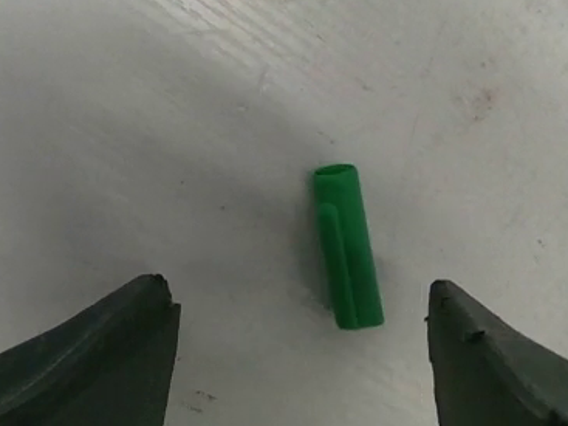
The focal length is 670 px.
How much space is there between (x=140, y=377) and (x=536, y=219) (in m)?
0.117

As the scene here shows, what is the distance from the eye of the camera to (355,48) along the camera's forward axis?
6.12 inches

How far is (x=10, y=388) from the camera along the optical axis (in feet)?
0.281

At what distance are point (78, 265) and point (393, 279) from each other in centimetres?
7.8

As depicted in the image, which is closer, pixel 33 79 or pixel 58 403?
pixel 58 403

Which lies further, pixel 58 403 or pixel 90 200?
pixel 90 200

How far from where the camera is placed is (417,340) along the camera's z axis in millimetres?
181

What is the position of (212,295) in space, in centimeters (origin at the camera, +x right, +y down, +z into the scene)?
(-1.7, 2.0, 16.1)

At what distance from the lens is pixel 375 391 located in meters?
0.182

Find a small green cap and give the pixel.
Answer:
[347, 247]

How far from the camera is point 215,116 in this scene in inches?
5.93

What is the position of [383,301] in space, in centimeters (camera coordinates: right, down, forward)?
(2.6, 2.3, 17.5)

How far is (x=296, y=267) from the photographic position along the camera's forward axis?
165 mm

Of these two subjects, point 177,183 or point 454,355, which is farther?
point 177,183

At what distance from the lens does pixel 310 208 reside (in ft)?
0.532

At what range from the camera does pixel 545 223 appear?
183 millimetres

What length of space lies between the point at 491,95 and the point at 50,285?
0.379 feet
